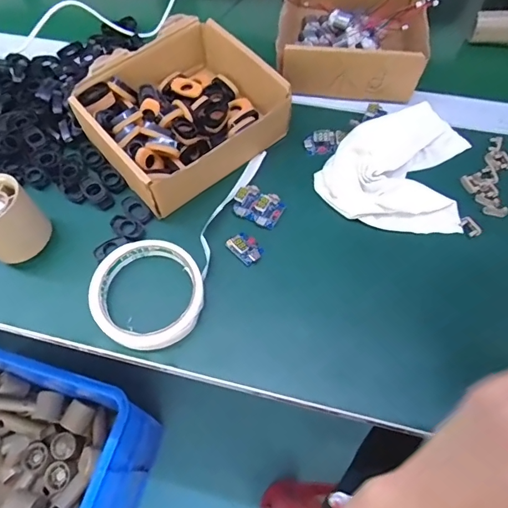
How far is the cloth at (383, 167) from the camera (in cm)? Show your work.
Edges: (314, 186), (470, 145)
Actual size ≈ 15.9 cm
Size in the image = √((470 - 314)² + (186 - 145)²) = 161 px
Focal length ≈ 430 px
Depth = focal length · actual size / size in the image = 430 · 15.9 / 161 = 42.5 cm
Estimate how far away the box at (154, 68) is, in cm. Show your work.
Edges: (107, 160), (259, 56)
Actual size ≈ 18.2 cm
Size in the image = √((259 - 107)² + (160 - 56)²) = 184 px
Depth = focal length · actual size / size in the image = 430 · 18.2 / 184 = 42.5 cm
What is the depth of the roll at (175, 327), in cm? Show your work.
Edges: (88, 295), (204, 295)
Actual size ≈ 9.7 cm
Size in the image = 204 - 88 = 116 px
Depth = focal length · actual size / size in the image = 430 · 9.7 / 116 = 36.0 cm
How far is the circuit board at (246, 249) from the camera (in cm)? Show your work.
Edges: (233, 236), (259, 261)
Actual size ≈ 3.1 cm
Size in the image = √((259 - 233)² + (261 - 236)²) = 36 px
Depth = focal length · actual size / size in the image = 430 · 3.1 / 36 = 37.0 cm
